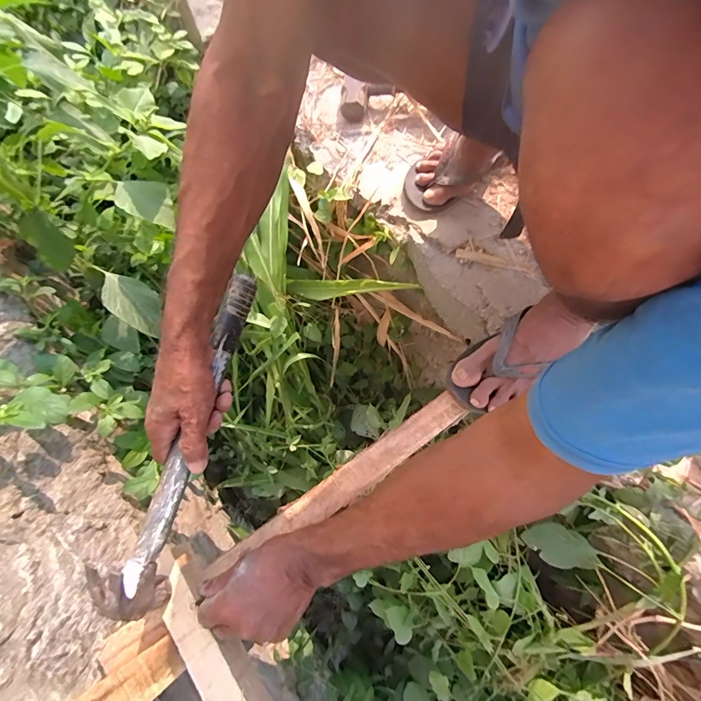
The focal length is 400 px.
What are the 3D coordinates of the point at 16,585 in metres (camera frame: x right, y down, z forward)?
(-0.358, 0.253, 0.433)

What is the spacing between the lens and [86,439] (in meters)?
0.641

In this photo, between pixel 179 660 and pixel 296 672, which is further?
pixel 296 672

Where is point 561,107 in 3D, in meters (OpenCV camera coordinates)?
(0.079, -0.091, 0.150)

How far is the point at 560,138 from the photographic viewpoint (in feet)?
0.506

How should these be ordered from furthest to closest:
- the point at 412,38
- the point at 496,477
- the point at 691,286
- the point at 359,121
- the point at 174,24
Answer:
1. the point at 174,24
2. the point at 359,121
3. the point at 412,38
4. the point at 496,477
5. the point at 691,286

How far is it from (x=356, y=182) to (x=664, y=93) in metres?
0.646

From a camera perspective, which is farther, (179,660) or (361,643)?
(361,643)

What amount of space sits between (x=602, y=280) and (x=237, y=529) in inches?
40.17

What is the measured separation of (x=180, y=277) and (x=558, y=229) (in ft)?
0.993

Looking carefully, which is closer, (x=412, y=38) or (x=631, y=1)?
(x=631, y=1)

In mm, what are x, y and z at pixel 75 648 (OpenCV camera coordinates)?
(-305, 330, 448)

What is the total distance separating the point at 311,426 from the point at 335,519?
0.545 m

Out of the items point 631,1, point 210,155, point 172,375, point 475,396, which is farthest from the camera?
point 475,396

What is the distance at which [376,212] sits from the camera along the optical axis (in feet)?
2.340

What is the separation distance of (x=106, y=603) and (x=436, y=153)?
74.0 cm

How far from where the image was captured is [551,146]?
15.8cm

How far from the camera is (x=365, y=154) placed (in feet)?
2.441

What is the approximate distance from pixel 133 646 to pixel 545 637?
0.528 metres

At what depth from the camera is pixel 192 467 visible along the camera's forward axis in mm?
398

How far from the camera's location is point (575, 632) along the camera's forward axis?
56.1 cm

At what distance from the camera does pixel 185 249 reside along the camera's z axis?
35.2 cm

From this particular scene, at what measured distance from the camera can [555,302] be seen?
47.6 centimetres
